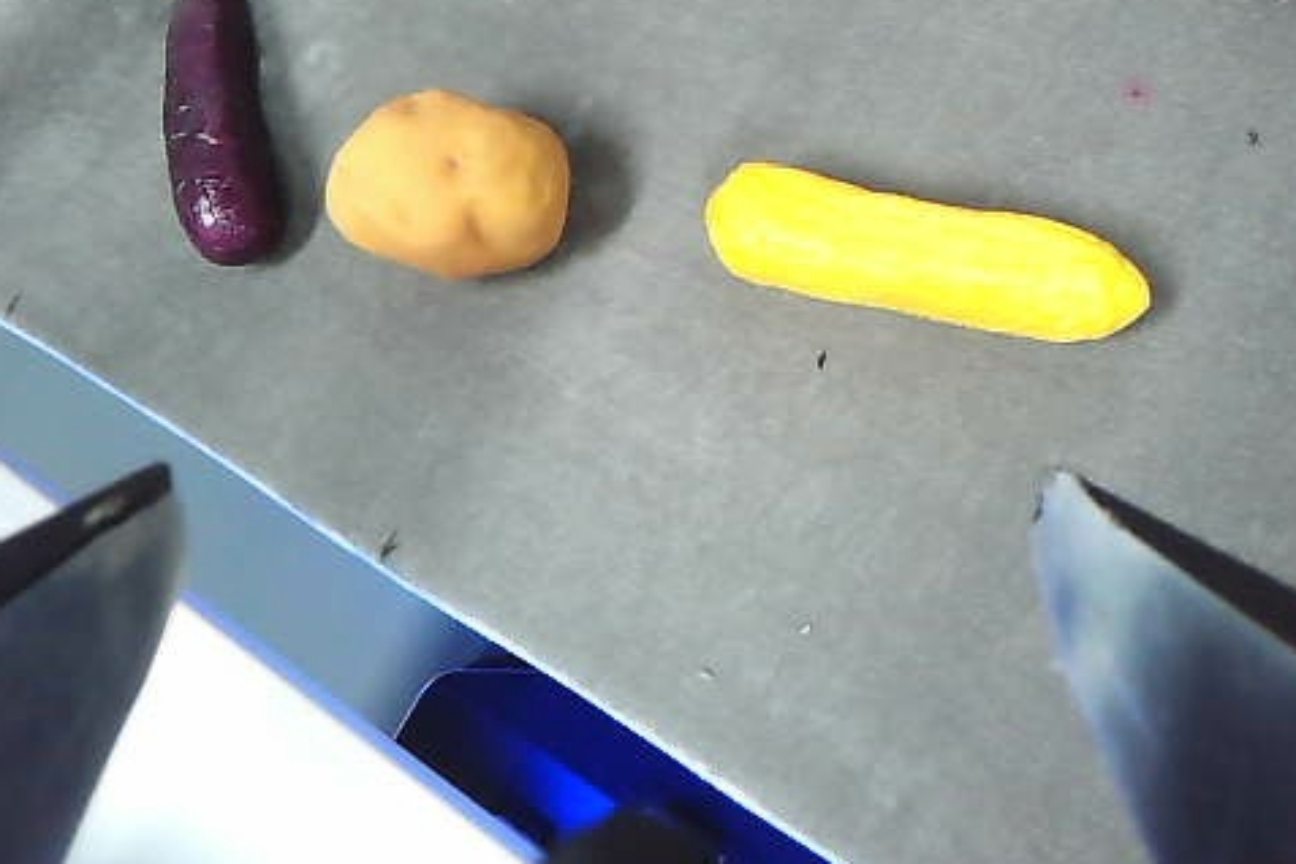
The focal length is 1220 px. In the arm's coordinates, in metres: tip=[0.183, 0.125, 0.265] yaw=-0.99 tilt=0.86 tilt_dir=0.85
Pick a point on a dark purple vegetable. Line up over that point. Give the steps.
Dark purple vegetable: at (221, 110)
Spot straight below the gripper: (861, 724)
Error right in the picture ≈ -0.226 m
Error up in the picture ≈ 0.225 m
Picture right, in the arm's axes = (cos(yaw), sin(yaw)) = (cos(-0.99), sin(-0.99)) = (0.549, -0.836)
Picture up, in the arm's axes = (-sin(yaw), cos(yaw)) = (0.836, 0.549)
Move = error right × picture right + error up × picture up = -0.226 × (0.549, -0.836) + 0.225 × (0.836, 0.549) = (0.064, 0.312) m
New position = tip + move = (0.183, 0.125) + (0.064, 0.312) = (0.247, 0.437) m
Length of the move = √(0.064² + 0.312²) = 0.318 m
Already lined up (within 0.02 m)? 0.318 ≥ 0.02, so no
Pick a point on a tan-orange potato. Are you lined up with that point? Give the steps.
Tan-orange potato: at (446, 180)
Spot straight below the gripper: (861, 724)
Error right in the picture ≈ -0.117 m
Error up in the picture ≈ 0.165 m
Picture right, in the arm's axes = (cos(yaw), sin(yaw)) = (cos(-0.99), sin(-0.99)) = (0.549, -0.836)
Picture up, in the arm's axes = (-sin(yaw), cos(yaw)) = (0.836, 0.549)
Move = error right × picture right + error up × picture up = -0.117 × (0.549, -0.836) + 0.165 × (0.836, 0.549) = (0.074, 0.188) m
New position = tip + move = (0.183, 0.125) + (0.074, 0.188) = (0.257, 0.313) m
Length of the move = √(0.074² + 0.188²) = 0.202 m
Lined up (within 0.02 m)? 0.202 ≥ 0.02, so no
